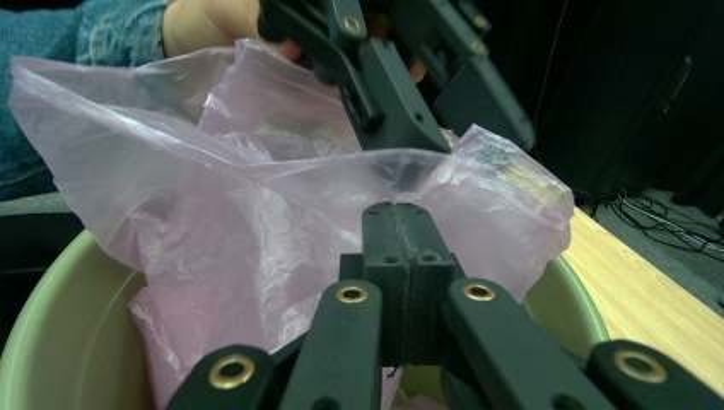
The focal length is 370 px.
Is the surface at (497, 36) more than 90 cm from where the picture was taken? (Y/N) Y
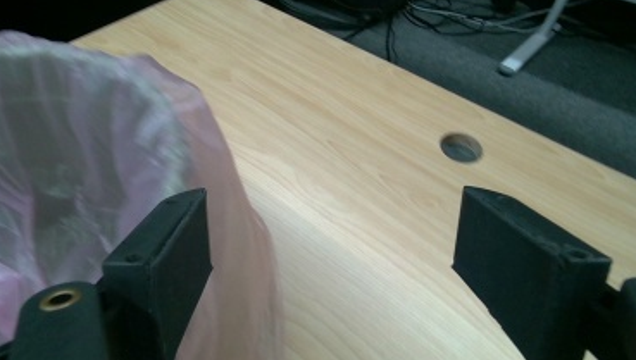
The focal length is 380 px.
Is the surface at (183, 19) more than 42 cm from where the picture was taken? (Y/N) Y
